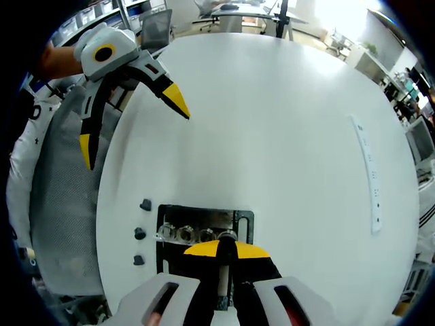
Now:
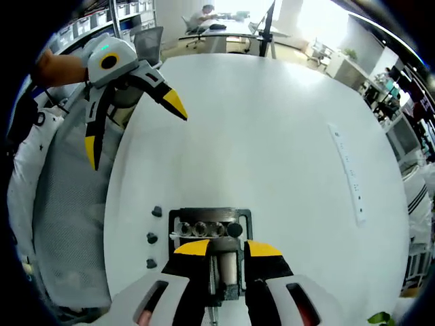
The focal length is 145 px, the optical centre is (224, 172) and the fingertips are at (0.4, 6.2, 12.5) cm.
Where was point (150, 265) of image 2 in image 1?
[137, 262]
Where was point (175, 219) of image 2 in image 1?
[164, 215]
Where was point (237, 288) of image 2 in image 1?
[227, 298]
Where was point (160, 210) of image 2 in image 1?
[150, 203]
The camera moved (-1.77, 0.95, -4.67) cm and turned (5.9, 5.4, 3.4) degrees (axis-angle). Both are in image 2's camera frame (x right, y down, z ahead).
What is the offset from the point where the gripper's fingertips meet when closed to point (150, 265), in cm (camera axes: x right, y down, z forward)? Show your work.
Same point in image 1: (137, 262)
Lens distortion: too large to triangulate
Estimated depth ≈ 17.9 cm
Right of the camera ≈ -12.3 cm
Down from the camera ≈ 15.3 cm
From the fingertips = (right, down, depth) - fingertips = (-12.3, 15.3, 17.9) - (0.4, 6.2, 12.5) = (-12.7, 9.1, 5.4) cm
Is that point where the fingertips would close? no
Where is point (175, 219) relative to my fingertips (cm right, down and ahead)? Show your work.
Same point in image 1: (164, 215)
Lens distortion: small
Without the rotation = (164, 215) rotated by (-5.9, -5.4, -3.4) degrees = (148, 239)
Shift in x = 148 - 175 = -27 px
Pixels from centre = 148 - 224 = -76 px
Depth = (focal length * move right - pixels from centre * move ahead) / shift = (145 * (-1.77) - (-76) * (-4.67)) / (-27) = (-256.65 - 354.92) / (-27) = -611.57 / (-27) = 22.7 cm
Right of the camera ≈ -8.4 cm
Down from the camera ≈ 7.9 cm
From the fingertips = (right, down, depth) - fingertips = (-8.4, 7.9, 22.7) - (0.4, 6.2, 12.5) = (-8.8, 1.7, 10.2) cm
Is that point where the fingertips would close? no
